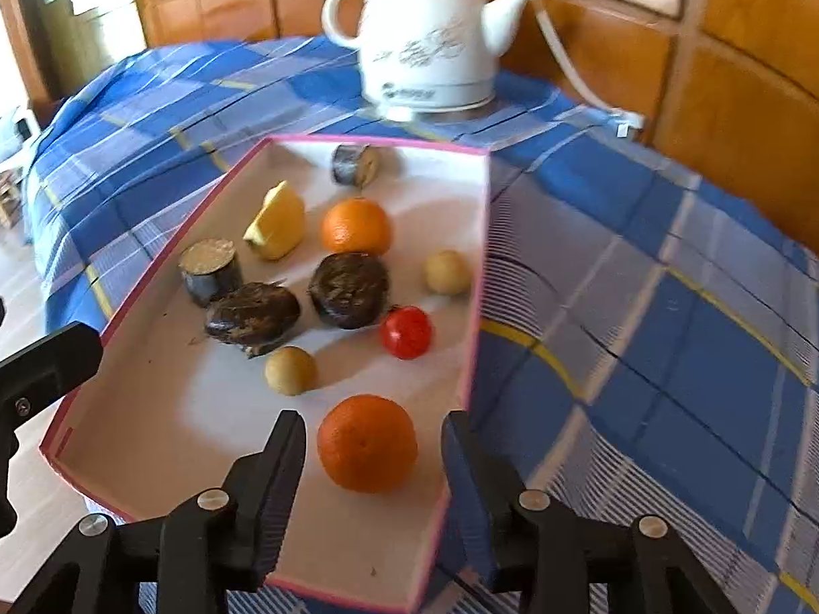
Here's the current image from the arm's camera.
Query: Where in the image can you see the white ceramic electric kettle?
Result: column 429, row 34
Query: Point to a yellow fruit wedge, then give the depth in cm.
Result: column 278, row 222, 25 centimeters
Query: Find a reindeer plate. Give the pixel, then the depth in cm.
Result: I don't see a reindeer plate.
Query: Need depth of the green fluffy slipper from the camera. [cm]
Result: I don't see the green fluffy slipper anywhere in the frame.
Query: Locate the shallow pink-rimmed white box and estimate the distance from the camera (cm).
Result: column 474, row 270, 22 centimeters
